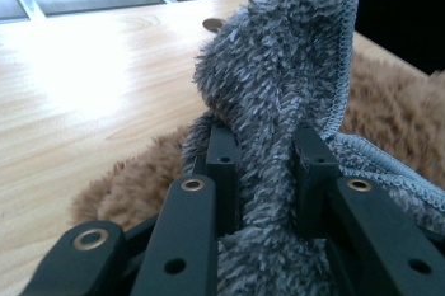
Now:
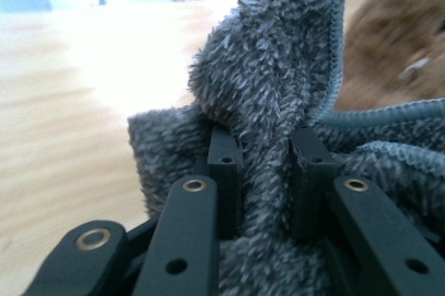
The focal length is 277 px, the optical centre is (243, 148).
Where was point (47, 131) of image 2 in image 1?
out of view
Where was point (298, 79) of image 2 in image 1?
moved
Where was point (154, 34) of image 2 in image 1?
[78, 57]
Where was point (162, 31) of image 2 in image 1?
[87, 51]
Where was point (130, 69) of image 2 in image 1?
[49, 104]
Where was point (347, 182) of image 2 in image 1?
on the gripper
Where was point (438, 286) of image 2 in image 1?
on the gripper
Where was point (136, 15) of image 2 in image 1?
[55, 33]
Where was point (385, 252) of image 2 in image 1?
on the gripper
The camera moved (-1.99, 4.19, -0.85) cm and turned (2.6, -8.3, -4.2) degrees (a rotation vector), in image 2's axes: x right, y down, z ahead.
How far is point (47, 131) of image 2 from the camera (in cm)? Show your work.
Same point in image 1: out of view, so can't triangulate
Depth by eye ~ 21.4 cm
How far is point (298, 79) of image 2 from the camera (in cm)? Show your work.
Same point in image 1: it moved, so can't triangulate
Depth by eye ~ 10.6 cm
